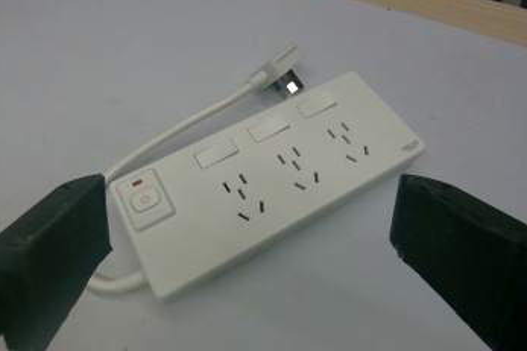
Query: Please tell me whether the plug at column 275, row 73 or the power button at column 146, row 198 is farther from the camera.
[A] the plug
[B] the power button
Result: [A]
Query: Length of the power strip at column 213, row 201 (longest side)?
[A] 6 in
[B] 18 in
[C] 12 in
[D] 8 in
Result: [D]
